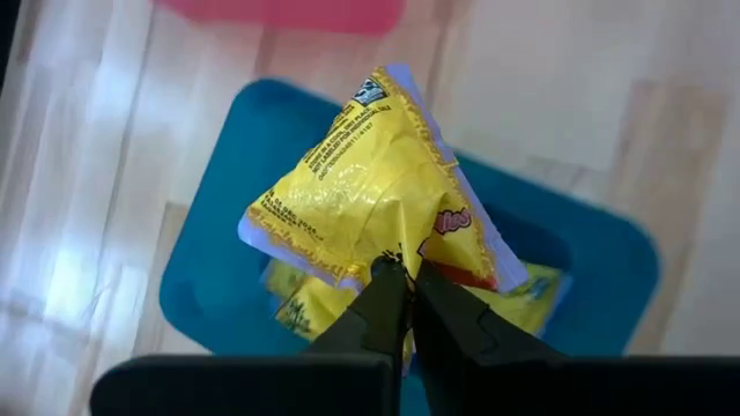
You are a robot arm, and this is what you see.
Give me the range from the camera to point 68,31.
roughly 11.4 in
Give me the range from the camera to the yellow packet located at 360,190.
roughly 3.8 in
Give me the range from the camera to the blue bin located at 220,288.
roughly 7.9 in
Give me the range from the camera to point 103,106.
roughly 11.0 in
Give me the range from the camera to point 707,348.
roughly 7.1 in
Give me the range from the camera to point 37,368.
roughly 11.3 in
